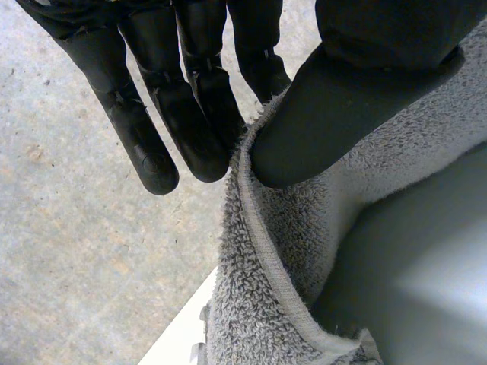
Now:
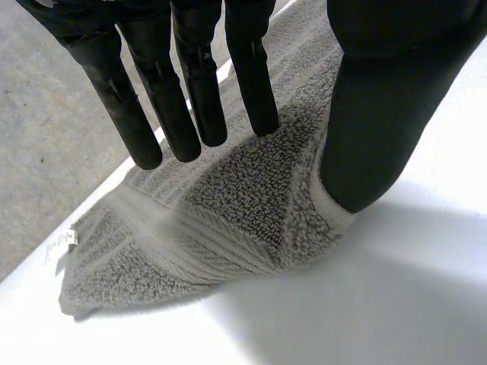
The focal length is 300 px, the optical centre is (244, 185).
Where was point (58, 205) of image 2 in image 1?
[189, 280]
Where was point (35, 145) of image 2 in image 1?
[170, 228]
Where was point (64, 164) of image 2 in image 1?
[192, 242]
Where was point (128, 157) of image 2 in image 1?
hidden
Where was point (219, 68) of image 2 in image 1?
hidden
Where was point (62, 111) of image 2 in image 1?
[190, 196]
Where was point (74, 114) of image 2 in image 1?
[199, 197]
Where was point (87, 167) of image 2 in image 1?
[211, 243]
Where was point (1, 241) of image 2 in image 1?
[148, 313]
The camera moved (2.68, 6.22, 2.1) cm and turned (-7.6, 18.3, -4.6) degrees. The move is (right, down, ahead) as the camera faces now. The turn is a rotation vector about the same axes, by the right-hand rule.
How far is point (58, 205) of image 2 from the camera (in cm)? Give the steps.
In image 1: (189, 280)
Lens distortion: small
Corrected for the turn = (189, 280) rotated by (7.6, -18.3, 4.6) degrees = (77, 237)
Disparity in y = 237 - 205 = 32 px
Pixels from centre = 237 - 185 = 52 px
Depth = (focal length * move down - pixels from centre * move ahead) / disparity = (300 * 6.22 - 52 * 2.1) / 32 = (1866 - 109.2) / 32 = 1756.8 / 32 = 54.9 cm
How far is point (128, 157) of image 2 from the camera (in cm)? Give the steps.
In image 1: hidden, so can't triangulate
Depth ≈ 60.8 cm
